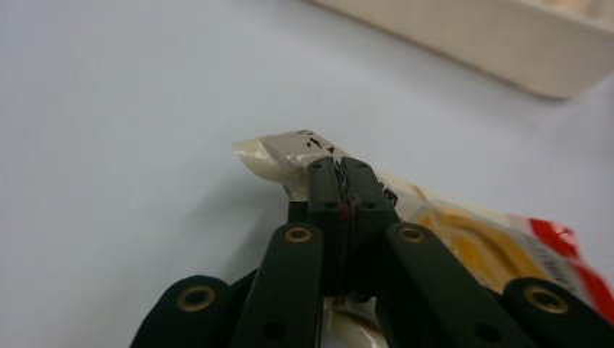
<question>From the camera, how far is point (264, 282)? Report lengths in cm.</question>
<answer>Its depth is about 5.8 cm.</answer>
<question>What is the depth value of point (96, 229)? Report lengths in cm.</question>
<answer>It's roughly 13.6 cm from the lens.</answer>
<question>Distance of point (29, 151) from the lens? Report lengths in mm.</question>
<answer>Approximately 155 mm.</answer>
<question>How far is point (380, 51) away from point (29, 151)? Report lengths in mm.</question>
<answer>roughly 202 mm</answer>
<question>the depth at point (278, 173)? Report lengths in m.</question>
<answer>The camera is 0.102 m from point (278, 173).</answer>
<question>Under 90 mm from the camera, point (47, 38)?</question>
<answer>Nope.</answer>
